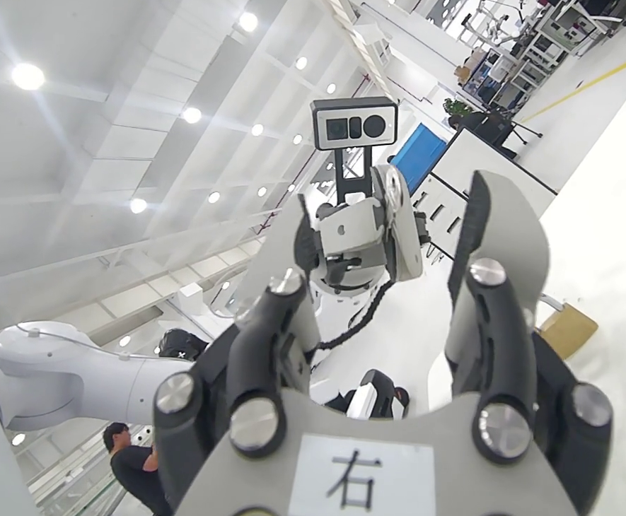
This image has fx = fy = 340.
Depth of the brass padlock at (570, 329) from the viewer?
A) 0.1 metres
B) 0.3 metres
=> B
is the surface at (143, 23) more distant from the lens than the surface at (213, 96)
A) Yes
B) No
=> B
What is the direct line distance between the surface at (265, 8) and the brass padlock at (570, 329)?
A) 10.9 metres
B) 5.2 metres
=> B
